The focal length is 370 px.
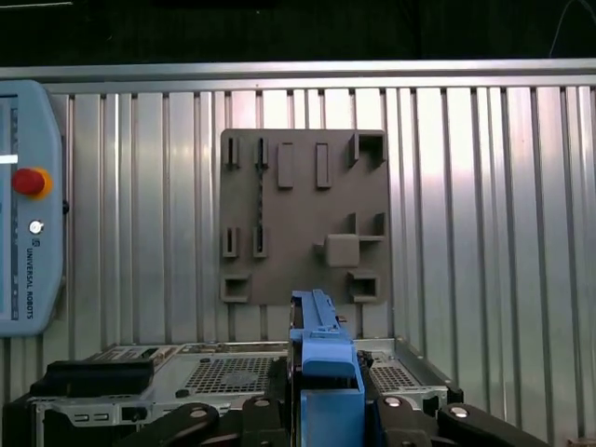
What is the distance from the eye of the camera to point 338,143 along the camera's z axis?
1.504 feet

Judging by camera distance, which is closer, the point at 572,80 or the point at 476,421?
the point at 476,421

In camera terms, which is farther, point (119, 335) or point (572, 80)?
point (572, 80)

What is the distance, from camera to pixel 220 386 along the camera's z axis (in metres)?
0.310

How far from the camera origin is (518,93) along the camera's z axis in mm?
476

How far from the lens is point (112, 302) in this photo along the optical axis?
1.479 ft

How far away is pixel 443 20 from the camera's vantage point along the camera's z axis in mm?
1291

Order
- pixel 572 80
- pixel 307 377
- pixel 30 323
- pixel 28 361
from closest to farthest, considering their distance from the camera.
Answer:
pixel 307 377 < pixel 30 323 < pixel 28 361 < pixel 572 80

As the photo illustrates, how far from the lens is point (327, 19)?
1.274 metres

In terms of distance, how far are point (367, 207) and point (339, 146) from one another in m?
0.083

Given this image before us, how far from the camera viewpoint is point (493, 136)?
0.473 metres

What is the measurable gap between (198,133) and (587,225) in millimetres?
512

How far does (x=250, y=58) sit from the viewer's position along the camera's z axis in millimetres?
1261

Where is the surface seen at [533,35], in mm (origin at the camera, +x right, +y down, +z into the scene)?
(847, -691, 1308)

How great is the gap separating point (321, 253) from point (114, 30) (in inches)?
49.59

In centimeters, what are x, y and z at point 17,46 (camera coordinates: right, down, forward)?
(-95.1, -62.1, 124.3)

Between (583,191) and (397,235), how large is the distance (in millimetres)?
252

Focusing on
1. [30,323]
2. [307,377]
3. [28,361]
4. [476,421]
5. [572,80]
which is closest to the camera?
[476,421]

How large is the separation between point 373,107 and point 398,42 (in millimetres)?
978

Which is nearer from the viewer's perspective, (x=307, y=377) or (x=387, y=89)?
(x=307, y=377)

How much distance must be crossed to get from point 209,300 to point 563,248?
455 millimetres

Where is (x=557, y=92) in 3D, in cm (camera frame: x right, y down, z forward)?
(34.1, -17.8, 47.7)

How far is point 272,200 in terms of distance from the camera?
45.3 centimetres
